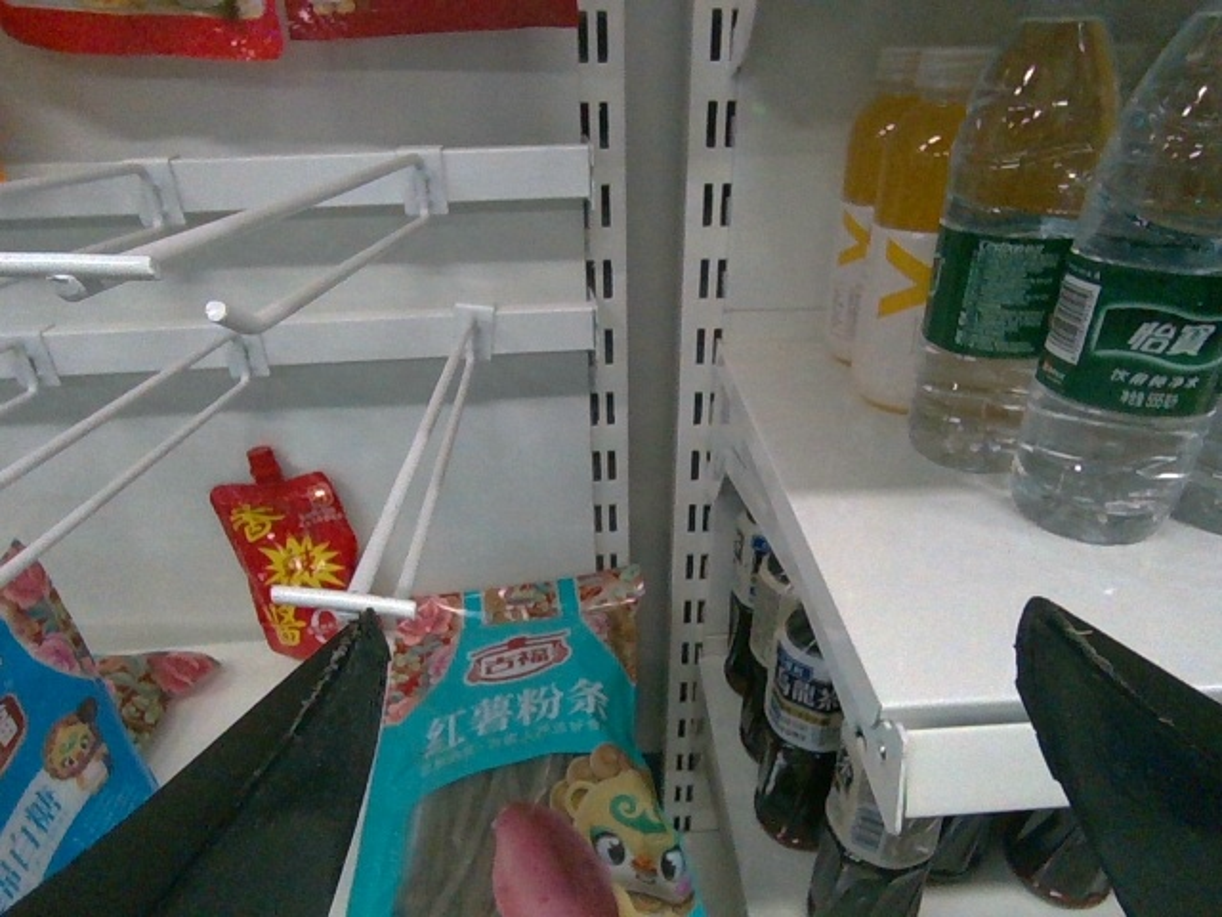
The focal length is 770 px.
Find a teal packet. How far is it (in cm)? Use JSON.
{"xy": [510, 696], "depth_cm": 51.6}
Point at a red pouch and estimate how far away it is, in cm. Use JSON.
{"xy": [287, 526], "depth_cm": 56.7}
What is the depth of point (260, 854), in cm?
6.9
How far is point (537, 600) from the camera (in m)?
0.61
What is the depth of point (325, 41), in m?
0.40
